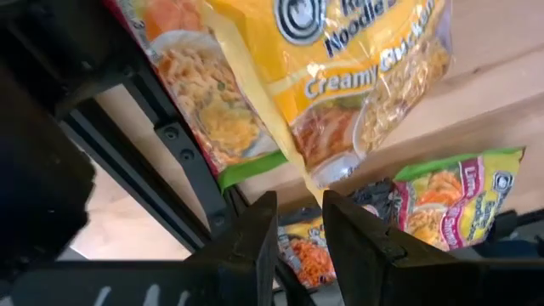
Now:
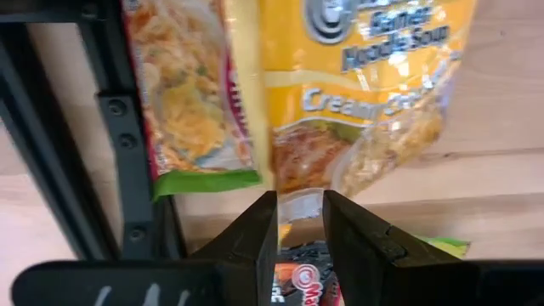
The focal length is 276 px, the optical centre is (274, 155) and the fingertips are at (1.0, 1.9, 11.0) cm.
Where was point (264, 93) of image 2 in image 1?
[272, 100]
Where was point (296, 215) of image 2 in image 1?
[331, 179]
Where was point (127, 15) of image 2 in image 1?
[155, 66]
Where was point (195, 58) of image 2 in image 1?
[213, 79]
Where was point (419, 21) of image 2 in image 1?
out of view
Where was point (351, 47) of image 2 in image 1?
[331, 33]
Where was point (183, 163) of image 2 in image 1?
[233, 159]
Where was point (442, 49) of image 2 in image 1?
out of view
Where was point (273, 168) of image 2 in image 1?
[299, 150]
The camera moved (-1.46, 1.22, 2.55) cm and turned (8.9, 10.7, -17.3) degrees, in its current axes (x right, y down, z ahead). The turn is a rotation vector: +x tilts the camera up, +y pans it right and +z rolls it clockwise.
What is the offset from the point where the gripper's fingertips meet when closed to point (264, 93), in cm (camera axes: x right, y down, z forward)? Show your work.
In image 1: (272, 100)
Lens distortion: small
With the camera's turn undone = (272, 100) rotated by (-8.9, -10.7, 17.3) degrees = (231, 137)
Disparity in y = 137 - 93 = 44 px
Pixels from centre = 137 - 155 = -18 px
Depth = (focal length × move down - pixels from centre × move ahead) / disparity = (276 × 1.22 - (-18) × 2.55) / 44 = (336.72 - (-45.9)) / 44 = 382.62 / 44 = 8.7 cm
Right of the camera = (x - centre x) × depth / focal length = (264 - 274) × 8.7 / 276 = -0.3 cm
Down from the camera = (y - centre y) × depth / focal length = (93 - 155) × 8.7 / 276 = -2.0 cm
Offset = (right, down, depth) - fingertips = (-0.3, -2.0, 8.7) - (1.0, 1.9, 11.0) = (-1.3, -3.9, -2.3) cm
Between the fingers? no
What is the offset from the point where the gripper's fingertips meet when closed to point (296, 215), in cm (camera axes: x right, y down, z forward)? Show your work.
In image 1: (331, 179)
Lens distortion: small
With the camera's turn undone = (331, 179) rotated by (-8.9, -10.7, 17.3) degrees = (264, 230)
Disparity in x = 264 - 296 = -32 px
Pixels from centre = 264 - 274 = -10 px
Depth = (focal length × move right - pixels from centre × move ahead) / disparity = (276 × (-1.46) - (-10) × 2.55) / (-32) = (-402.96 - (-25.5)) / (-32) = -377.46 / (-32) = 11.8 cm
Right of the camera = (x - centre x) × depth / focal length = (296 - 274) × 11.8 / 276 = 0.9 cm
Down from the camera = (y - centre y) × depth / focal length = (215 - 155) × 11.8 / 276 = 2.6 cm
Offset = (right, down, depth) - fingertips = (0.9, 2.6, 11.8) - (1.0, 1.9, 11.0) = (-0.1, 0.7, 0.8) cm
Between the fingers? maybe
